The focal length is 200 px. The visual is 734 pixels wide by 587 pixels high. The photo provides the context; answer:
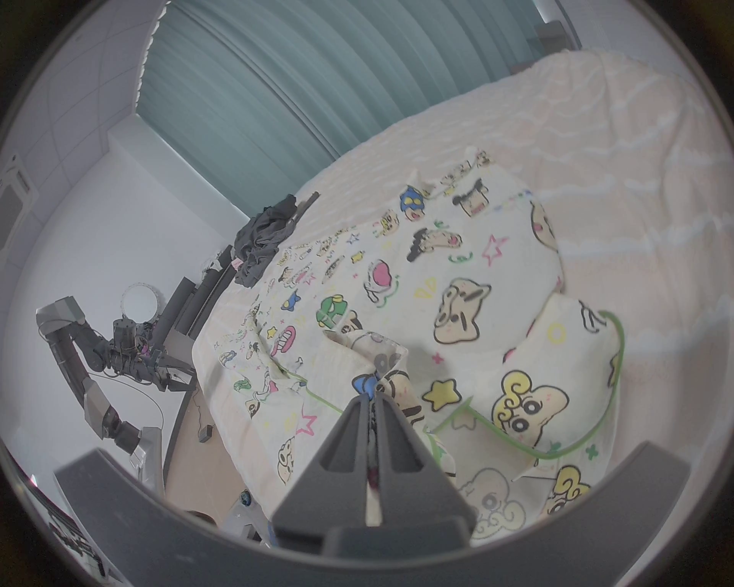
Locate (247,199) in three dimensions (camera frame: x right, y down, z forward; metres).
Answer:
(-1.435, -1.140, 2.038)

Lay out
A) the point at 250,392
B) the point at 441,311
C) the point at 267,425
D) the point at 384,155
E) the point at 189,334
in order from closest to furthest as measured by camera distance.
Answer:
the point at 441,311
the point at 267,425
the point at 250,392
the point at 384,155
the point at 189,334

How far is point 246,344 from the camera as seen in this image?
0.310m

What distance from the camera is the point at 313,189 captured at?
0.949 meters

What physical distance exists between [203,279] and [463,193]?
267.1 centimetres

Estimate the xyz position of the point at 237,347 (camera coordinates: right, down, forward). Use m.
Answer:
(-0.251, 0.105, 0.338)

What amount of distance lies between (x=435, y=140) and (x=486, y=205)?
0.382m

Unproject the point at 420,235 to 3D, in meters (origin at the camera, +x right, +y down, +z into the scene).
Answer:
(0.062, -0.065, 0.216)

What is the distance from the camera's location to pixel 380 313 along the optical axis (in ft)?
0.624

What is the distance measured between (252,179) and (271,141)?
0.566 meters

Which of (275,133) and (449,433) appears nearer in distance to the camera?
(449,433)

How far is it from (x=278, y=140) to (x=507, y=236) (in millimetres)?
1970

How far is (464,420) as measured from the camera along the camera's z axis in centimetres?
9.9

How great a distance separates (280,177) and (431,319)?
2144 millimetres

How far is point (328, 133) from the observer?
1251 mm

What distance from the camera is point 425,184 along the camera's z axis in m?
0.279

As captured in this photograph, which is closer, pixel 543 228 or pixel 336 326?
pixel 543 228

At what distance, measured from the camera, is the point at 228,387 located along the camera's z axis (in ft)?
1.037

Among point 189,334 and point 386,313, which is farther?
point 189,334

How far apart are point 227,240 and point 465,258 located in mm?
2769

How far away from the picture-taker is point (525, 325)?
0.096m

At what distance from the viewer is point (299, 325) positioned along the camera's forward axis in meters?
0.274

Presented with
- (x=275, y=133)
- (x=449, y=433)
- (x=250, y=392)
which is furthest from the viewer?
(x=275, y=133)
